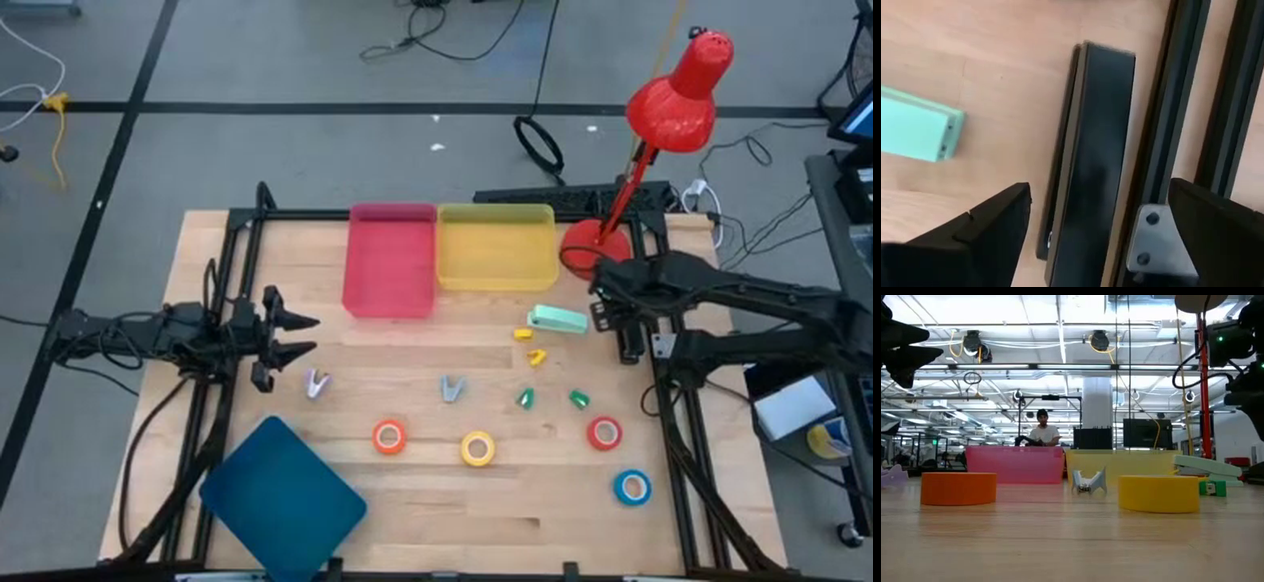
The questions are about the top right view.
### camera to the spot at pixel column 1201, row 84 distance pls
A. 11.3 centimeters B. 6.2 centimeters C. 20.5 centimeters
C

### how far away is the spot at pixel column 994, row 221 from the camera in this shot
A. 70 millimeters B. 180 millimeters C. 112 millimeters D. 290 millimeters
A

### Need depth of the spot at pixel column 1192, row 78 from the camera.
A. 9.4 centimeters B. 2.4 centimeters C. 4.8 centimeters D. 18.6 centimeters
D

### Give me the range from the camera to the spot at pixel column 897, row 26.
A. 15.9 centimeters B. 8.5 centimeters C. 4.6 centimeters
A

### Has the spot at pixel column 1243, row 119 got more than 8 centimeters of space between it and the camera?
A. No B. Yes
B

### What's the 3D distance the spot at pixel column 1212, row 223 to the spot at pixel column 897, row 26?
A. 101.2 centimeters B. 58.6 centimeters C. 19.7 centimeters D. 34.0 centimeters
C

